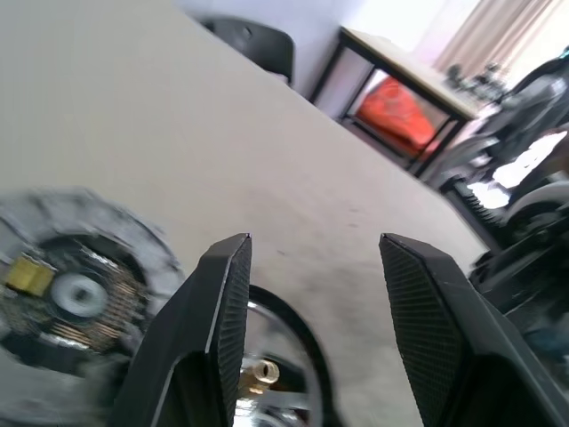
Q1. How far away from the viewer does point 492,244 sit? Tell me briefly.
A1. The camera sees point 492,244 at a depth of 175 mm.

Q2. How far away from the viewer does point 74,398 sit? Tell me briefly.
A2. The camera sees point 74,398 at a depth of 107 mm.

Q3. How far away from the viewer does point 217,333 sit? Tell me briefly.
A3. The camera sees point 217,333 at a depth of 62 mm.

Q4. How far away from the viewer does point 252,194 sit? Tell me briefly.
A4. The camera sees point 252,194 at a depth of 305 mm.

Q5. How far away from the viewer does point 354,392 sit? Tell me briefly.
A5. The camera sees point 354,392 at a depth of 198 mm.

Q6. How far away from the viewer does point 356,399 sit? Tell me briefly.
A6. The camera sees point 356,399 at a depth of 195 mm.

